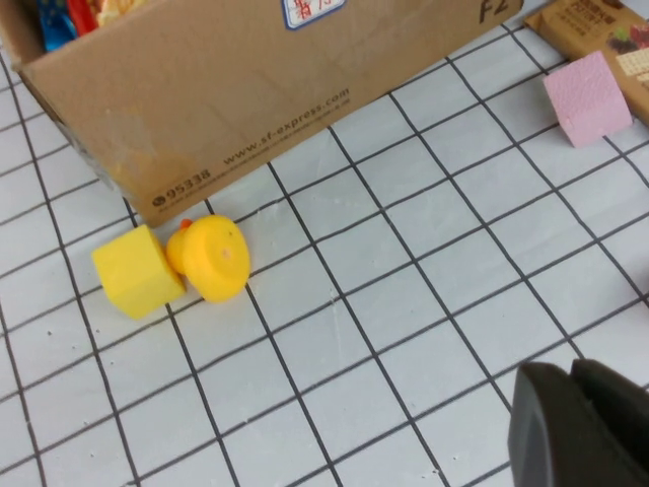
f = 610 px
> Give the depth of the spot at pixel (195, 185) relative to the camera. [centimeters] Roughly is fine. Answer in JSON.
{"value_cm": 38}
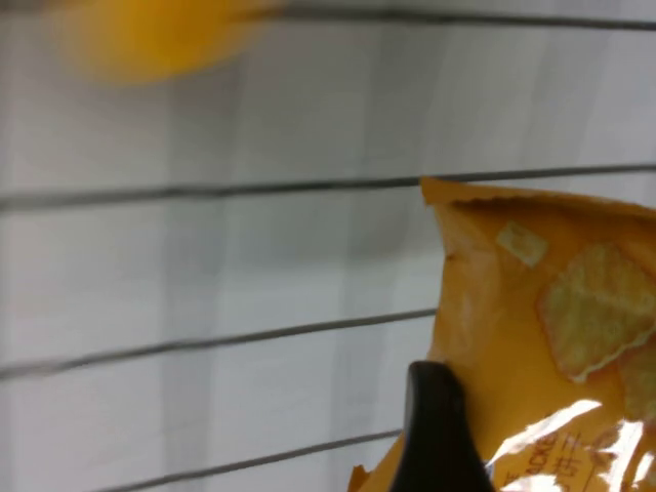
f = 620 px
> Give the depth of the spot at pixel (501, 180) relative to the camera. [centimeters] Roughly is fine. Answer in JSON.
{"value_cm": 19}
